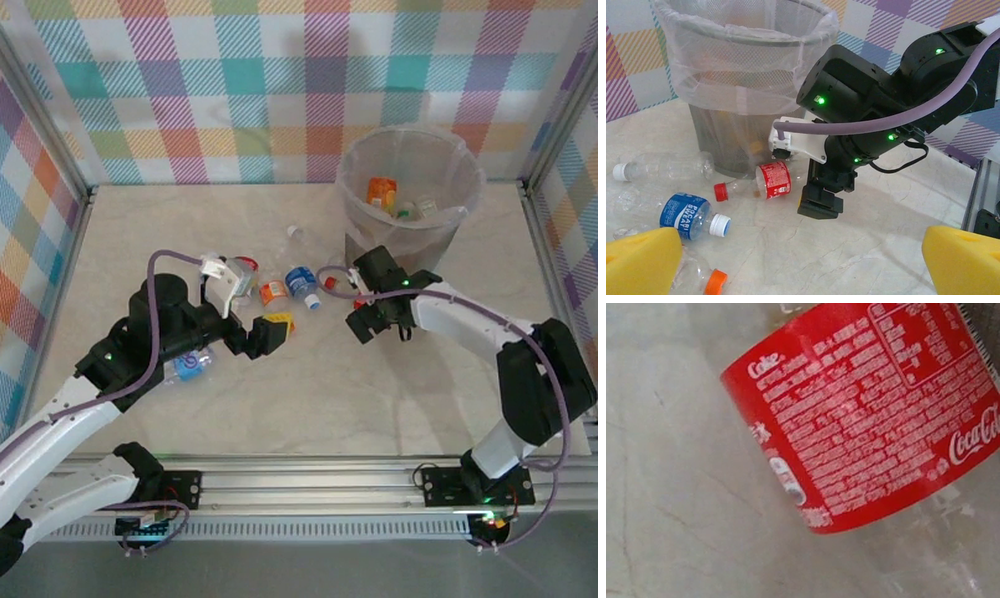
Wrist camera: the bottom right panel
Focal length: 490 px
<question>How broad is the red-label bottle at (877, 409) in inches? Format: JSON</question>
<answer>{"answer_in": 2}</answer>
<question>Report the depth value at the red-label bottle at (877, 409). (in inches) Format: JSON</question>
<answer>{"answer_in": 4}</answer>
